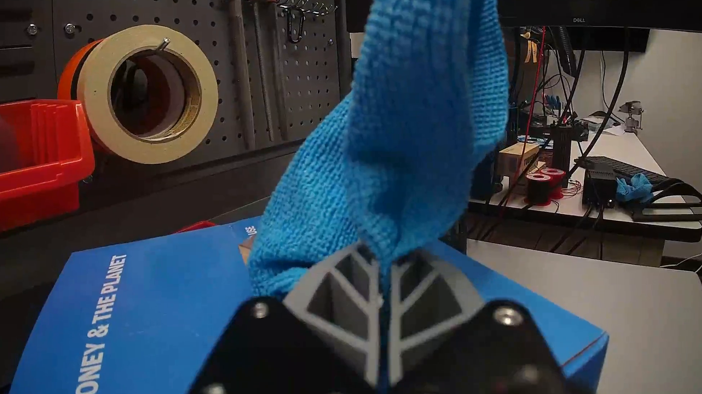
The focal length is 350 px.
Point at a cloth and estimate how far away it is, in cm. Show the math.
Position in the image: (638, 191)
Opposite edges: (616, 189), (652, 185)
Apparent size = √((652 - 616)² + (189 - 185)²) = 36 px
Physical size ≈ 7.7 cm
Distance from the camera = focal length · physical size / apparent size = 350 · 7.7 / 36 = 74.9 cm
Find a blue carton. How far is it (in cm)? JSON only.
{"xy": [134, 315], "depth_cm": 11.7}
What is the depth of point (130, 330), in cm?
10.9
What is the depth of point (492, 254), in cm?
62.7
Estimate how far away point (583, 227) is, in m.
0.738
